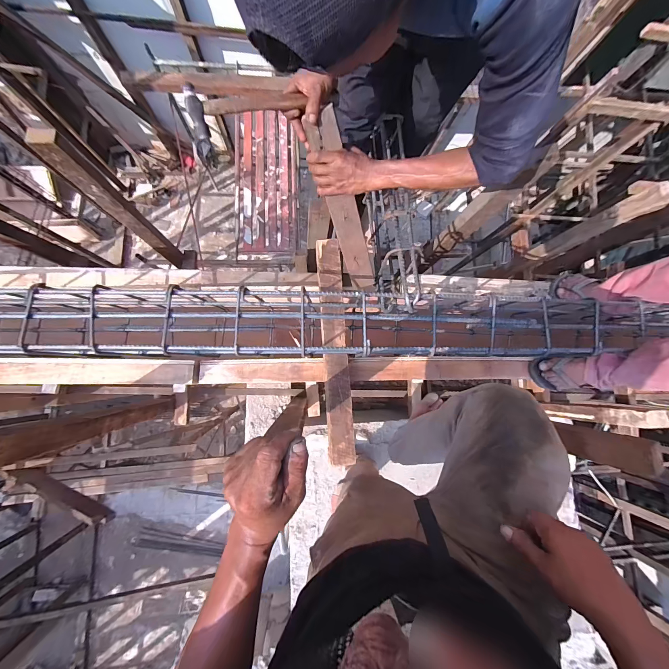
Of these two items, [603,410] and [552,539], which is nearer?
[552,539]

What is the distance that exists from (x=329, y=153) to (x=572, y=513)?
169.6cm

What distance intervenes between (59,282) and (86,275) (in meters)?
0.065

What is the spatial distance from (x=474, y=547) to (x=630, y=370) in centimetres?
66.9

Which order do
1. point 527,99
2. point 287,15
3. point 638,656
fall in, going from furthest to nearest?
point 527,99, point 638,656, point 287,15

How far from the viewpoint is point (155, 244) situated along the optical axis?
1.105 m

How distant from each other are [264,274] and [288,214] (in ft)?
5.766

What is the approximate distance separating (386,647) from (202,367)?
0.764 meters

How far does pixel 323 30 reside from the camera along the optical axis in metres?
0.261

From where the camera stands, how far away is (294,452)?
29.7 cm

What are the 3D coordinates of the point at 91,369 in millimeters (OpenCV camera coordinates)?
(-656, 95, 804)

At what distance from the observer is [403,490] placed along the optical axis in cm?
65.6

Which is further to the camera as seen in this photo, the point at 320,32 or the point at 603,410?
the point at 603,410

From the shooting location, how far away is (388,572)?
0.367m

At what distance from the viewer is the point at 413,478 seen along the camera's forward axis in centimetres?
121.6

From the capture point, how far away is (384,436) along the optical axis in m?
1.261

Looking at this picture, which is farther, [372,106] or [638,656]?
[372,106]

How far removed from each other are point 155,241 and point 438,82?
1.026 metres

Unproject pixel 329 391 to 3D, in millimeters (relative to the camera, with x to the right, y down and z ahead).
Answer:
(-14, 156, 823)

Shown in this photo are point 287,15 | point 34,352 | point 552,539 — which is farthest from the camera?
point 34,352

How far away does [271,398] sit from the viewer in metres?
1.631

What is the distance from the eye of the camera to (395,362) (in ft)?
2.952

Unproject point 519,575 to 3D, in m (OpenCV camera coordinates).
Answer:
(0.250, 0.325, 0.402)
